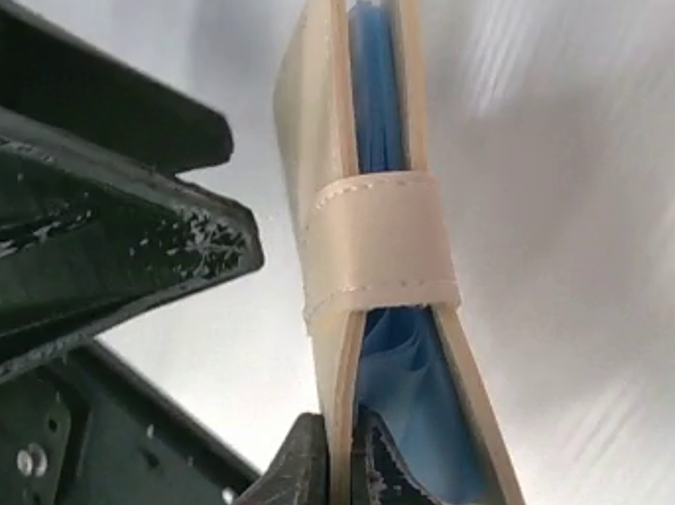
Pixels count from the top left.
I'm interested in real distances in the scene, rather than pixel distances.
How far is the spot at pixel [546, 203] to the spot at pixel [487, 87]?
around 3.5cm
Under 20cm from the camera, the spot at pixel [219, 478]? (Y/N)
N
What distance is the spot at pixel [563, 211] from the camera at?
around 19.9cm
